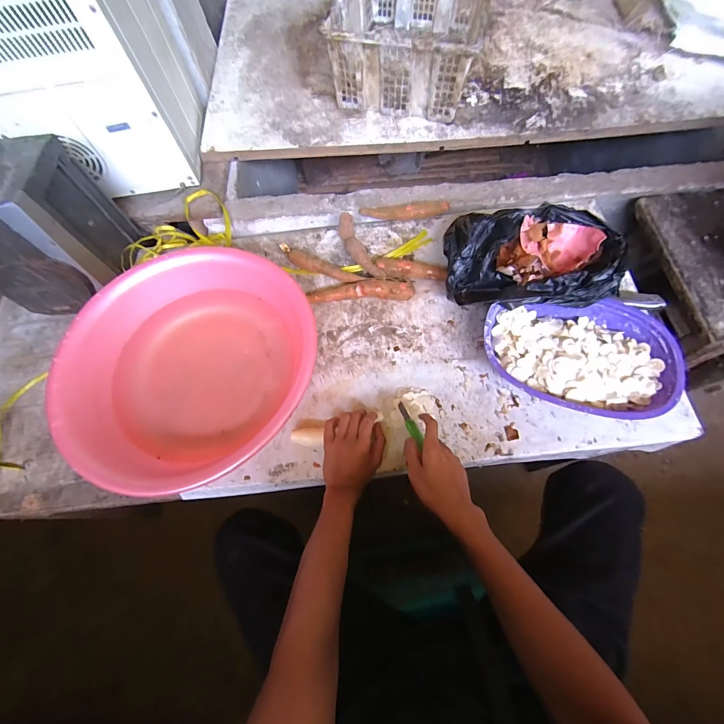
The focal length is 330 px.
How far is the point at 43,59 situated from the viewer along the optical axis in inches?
22.05

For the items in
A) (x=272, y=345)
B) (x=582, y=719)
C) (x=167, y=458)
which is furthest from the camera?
(x=272, y=345)

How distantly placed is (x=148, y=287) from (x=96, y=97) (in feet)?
1.20

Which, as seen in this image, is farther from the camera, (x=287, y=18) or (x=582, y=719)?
(x=287, y=18)

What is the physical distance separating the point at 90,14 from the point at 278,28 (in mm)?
743

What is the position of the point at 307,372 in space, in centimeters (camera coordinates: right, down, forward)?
(-8.3, 1.6, 51.0)

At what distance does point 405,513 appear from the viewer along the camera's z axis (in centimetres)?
63.9

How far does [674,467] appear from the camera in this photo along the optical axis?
1.07 metres

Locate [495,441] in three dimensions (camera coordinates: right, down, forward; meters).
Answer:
(0.227, 0.135, 0.564)

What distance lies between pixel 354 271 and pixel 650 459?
1.15 metres

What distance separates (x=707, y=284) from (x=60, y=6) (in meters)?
1.20

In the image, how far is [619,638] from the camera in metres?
0.43

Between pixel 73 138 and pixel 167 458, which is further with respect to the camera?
pixel 73 138

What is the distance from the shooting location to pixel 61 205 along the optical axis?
581 mm

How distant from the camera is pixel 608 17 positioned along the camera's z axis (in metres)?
0.98

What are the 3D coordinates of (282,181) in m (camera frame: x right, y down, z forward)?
(-0.295, -0.672, 1.239)

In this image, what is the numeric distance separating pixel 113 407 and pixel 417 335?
1.828 ft

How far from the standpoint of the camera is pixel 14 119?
24.47 inches

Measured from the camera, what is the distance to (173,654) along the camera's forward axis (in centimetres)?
96.6

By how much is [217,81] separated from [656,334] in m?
1.21

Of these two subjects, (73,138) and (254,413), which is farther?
(73,138)

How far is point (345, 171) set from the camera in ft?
5.12

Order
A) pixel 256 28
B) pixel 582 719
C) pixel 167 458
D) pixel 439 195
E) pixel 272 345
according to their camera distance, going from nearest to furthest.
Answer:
1. pixel 582 719
2. pixel 167 458
3. pixel 272 345
4. pixel 439 195
5. pixel 256 28
